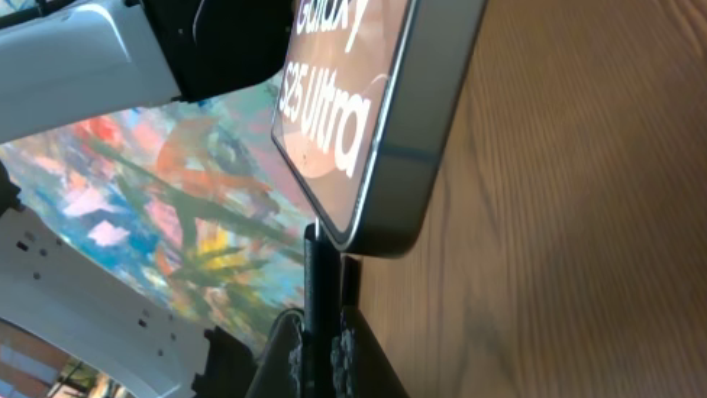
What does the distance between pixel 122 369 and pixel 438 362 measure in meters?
0.25

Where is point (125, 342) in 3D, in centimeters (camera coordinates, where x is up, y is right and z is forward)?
(-10.7, -17.0, 33.9)

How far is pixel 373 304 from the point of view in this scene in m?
0.52

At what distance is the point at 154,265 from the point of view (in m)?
1.37

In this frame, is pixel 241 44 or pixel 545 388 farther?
pixel 545 388

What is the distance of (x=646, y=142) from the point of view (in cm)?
33.9

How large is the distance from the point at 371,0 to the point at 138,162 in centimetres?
111.1

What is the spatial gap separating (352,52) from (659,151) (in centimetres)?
33.1

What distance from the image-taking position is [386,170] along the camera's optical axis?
0.05 meters

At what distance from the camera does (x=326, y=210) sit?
0.215ft

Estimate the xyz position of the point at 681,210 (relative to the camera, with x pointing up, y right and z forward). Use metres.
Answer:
(-0.006, 0.193, 0.297)

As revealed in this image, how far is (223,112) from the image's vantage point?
3.005 ft

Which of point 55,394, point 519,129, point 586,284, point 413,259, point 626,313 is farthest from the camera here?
point 55,394

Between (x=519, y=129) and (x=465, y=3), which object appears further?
(x=519, y=129)

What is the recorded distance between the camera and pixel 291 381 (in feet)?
0.23

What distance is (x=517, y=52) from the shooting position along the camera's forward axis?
0.52 meters

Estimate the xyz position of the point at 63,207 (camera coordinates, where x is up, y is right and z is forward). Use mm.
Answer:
(-25, -788, 1203)

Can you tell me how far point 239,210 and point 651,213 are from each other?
949 mm

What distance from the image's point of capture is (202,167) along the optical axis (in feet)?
3.42

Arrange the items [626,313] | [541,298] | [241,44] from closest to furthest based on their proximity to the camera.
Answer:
[241,44] → [626,313] → [541,298]

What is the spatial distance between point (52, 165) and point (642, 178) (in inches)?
47.26

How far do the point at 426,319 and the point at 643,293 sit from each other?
0.19 metres

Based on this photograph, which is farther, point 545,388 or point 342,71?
point 545,388
